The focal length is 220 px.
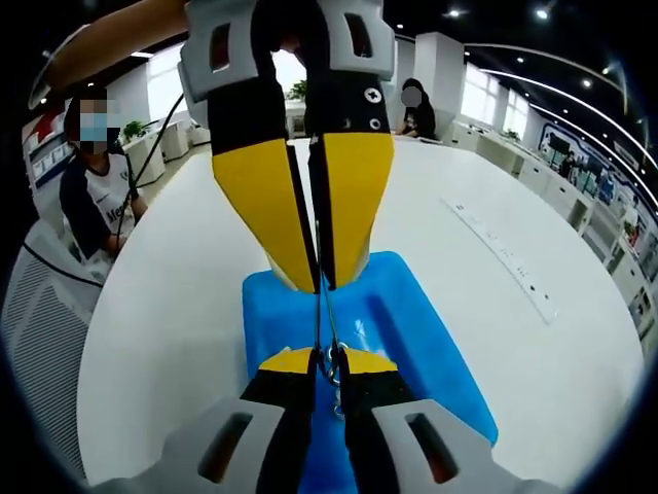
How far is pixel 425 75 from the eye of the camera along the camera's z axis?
268.3cm

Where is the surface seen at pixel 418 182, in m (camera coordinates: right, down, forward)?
(0.182, -0.144, 0.412)

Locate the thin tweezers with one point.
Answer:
(318, 327)

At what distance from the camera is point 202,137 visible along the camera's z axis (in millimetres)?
3367

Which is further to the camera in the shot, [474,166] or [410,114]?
[410,114]

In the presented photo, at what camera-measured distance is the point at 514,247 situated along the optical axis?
0.889 feet

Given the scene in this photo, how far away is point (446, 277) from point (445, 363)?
0.133 meters

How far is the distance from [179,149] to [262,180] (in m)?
4.351

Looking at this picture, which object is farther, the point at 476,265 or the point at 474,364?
the point at 476,265

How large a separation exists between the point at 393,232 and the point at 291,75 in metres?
3.454

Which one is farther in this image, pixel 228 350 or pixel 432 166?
pixel 432 166

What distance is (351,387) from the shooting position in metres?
0.070

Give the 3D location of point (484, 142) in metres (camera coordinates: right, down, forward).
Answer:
(1.958, -1.394, 2.010)

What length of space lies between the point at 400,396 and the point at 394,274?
0.115 m

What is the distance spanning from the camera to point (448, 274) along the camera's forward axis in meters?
0.226

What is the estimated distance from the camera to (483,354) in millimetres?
151

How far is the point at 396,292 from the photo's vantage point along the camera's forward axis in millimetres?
167

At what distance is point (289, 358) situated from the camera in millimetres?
89
